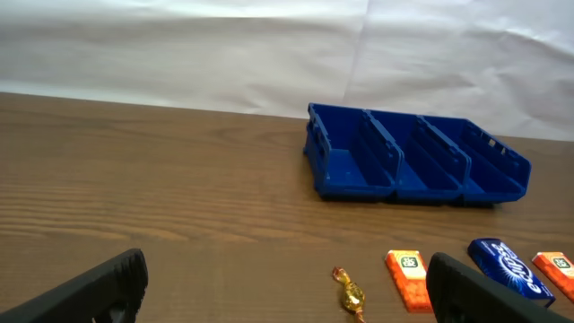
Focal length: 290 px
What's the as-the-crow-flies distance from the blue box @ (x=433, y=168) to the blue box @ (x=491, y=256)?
Approx. 0.158 m
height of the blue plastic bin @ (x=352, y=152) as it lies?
Approx. 0.081 m
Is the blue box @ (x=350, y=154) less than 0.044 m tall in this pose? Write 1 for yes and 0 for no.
0
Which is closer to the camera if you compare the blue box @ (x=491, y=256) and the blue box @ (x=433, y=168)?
The blue box @ (x=491, y=256)
